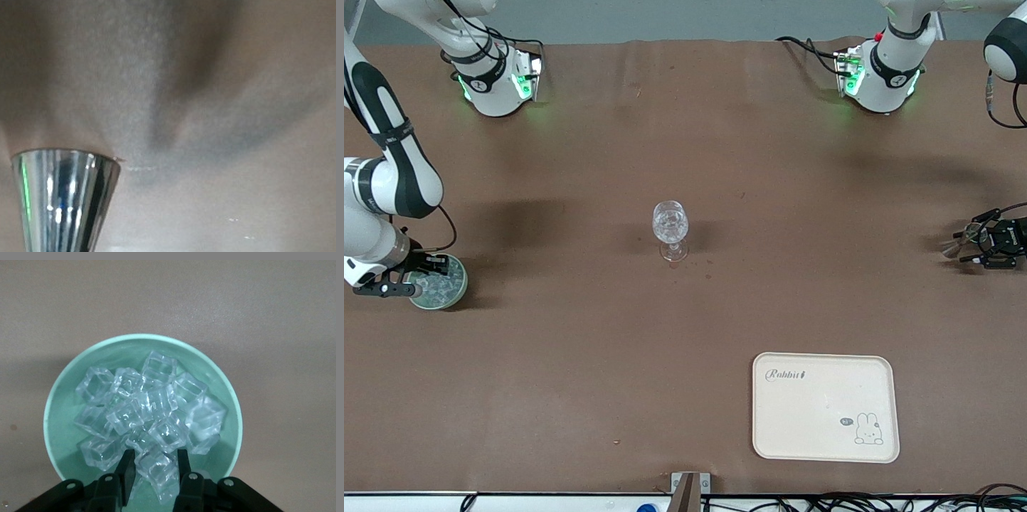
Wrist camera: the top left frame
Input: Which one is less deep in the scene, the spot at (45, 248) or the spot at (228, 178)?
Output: the spot at (45, 248)
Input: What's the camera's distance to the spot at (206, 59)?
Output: about 3 inches
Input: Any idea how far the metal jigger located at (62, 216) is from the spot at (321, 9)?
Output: about 4 inches
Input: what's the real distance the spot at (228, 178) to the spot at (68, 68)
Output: about 4 inches
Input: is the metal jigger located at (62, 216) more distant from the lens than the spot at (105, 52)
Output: yes
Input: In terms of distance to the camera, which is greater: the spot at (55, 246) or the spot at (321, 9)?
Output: the spot at (55, 246)
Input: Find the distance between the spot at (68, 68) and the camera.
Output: about 4 inches
